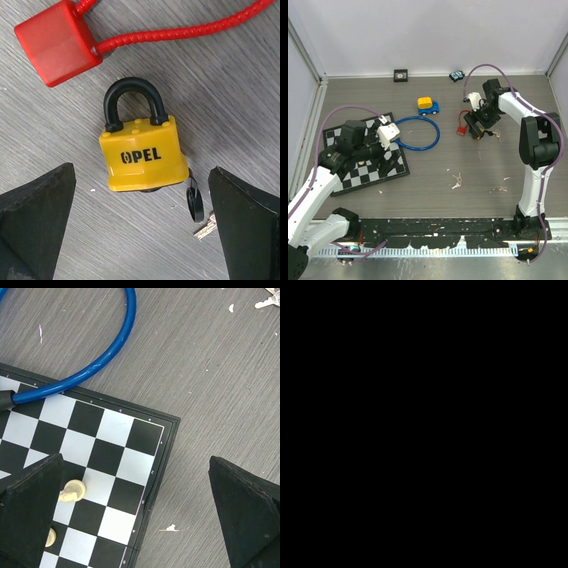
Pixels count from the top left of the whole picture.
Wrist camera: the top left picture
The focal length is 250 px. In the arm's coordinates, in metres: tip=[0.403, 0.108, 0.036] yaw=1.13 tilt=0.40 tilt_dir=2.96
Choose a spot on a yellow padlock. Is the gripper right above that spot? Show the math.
Yellow padlock: at (143, 153)
Going straight down, the gripper lands at: (141, 169)
Error right in the image ≈ 0.001 m
Error up in the image ≈ 0.014 m
Image right, in the arm's axes = (cos(yaw), sin(yaw)) = (cos(1.13), sin(1.13)) = (0.427, 0.904)
Image up, in the arm's axes = (-sin(yaw), cos(yaw)) = (-0.904, 0.427)
Move = error right * image right + error up * image up = 0.001 * (0.427, 0.904) + 0.014 * (-0.904, 0.427) = (-0.012, 0.007) m
Target = tip + move = (0.403, 0.108) + (-0.012, 0.007) = (0.391, 0.115) m
Length of the move = sqrt((-0.012)^2 + 0.007^2) = 0.014 m
Lined up (within 0.02 m)? 0.014 < 0.02, so yes
